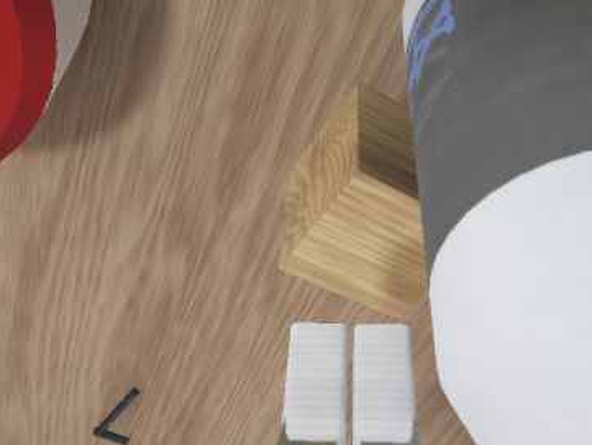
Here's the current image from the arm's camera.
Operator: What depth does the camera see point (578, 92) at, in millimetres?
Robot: Approx. 92 millimetres.
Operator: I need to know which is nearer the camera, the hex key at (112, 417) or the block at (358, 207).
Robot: The block.
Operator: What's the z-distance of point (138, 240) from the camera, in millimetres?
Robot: Approx. 204 millimetres.
